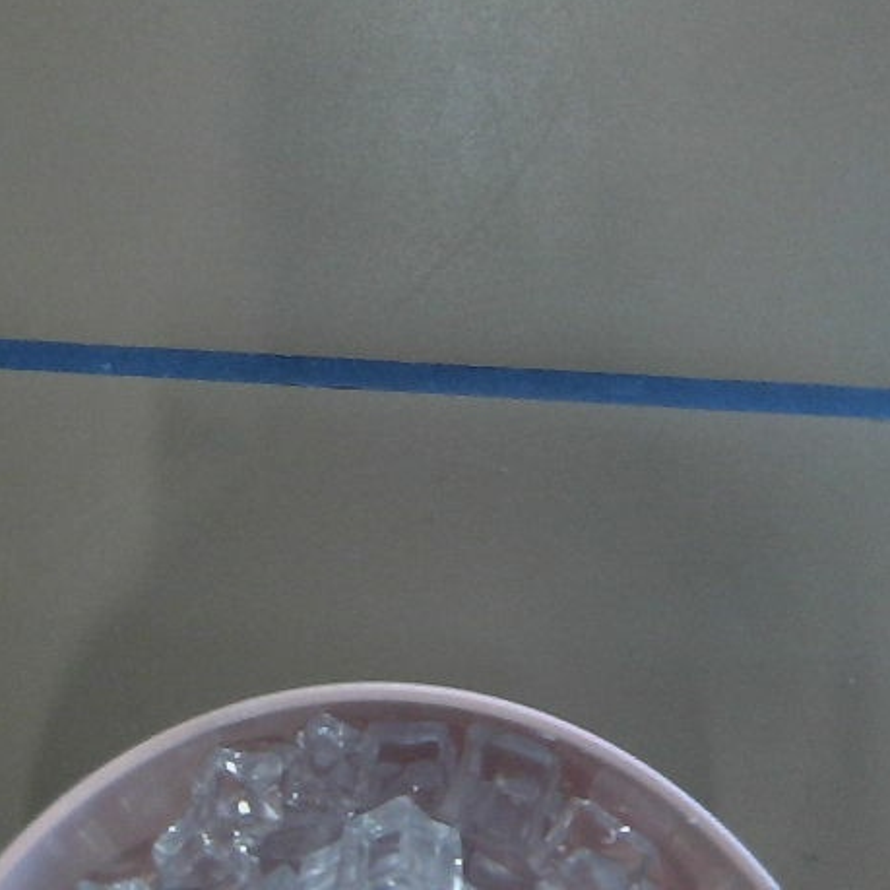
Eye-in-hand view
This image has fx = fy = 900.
Q1. What's the range from the camera to the ice at (410, 755) in inches?
A1. 9 inches.

Q2. Is the ice at (410, 755) small enough across to fit a 2 inches opening?
A2. Yep.

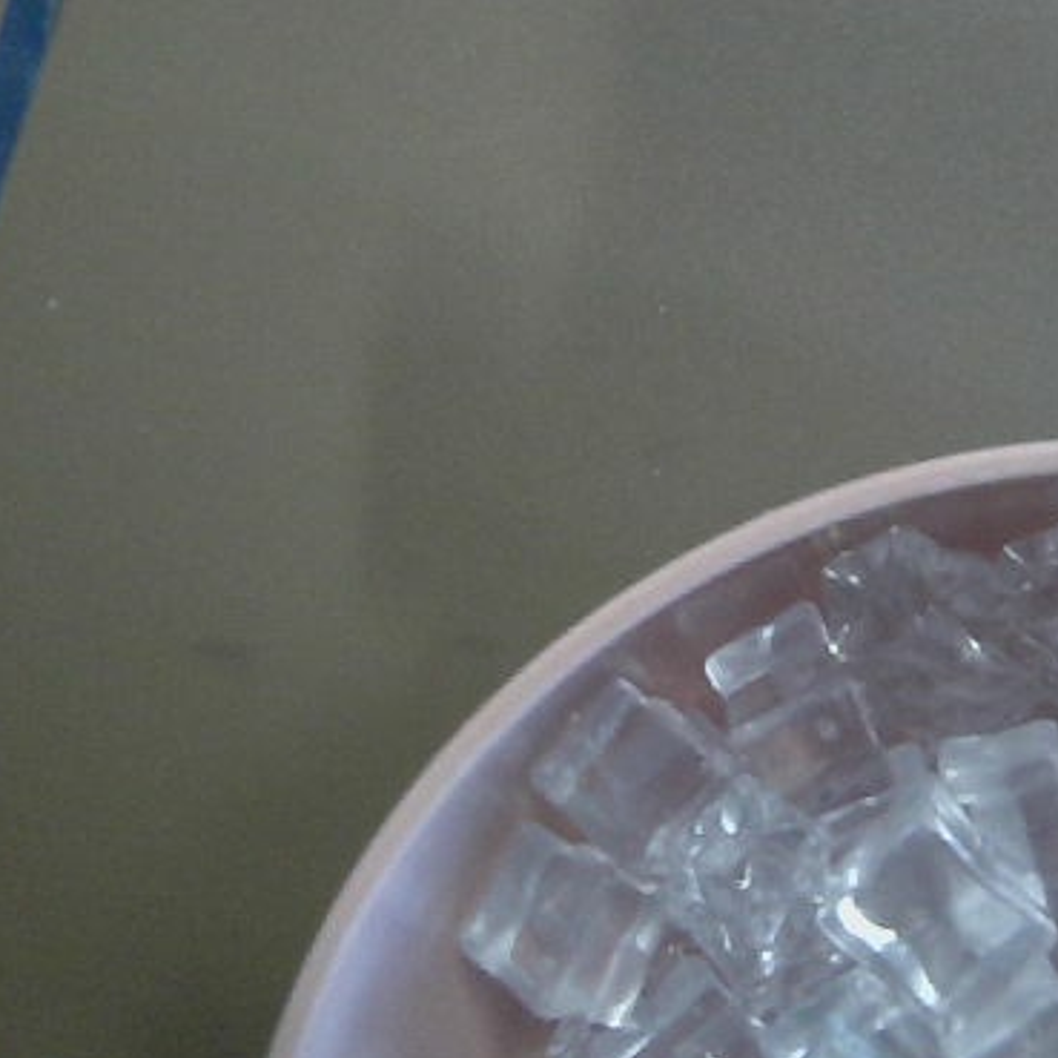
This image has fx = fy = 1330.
Q3. What's the range from the camera to the ice at (563, 930) in inches?
A3. 8 inches.

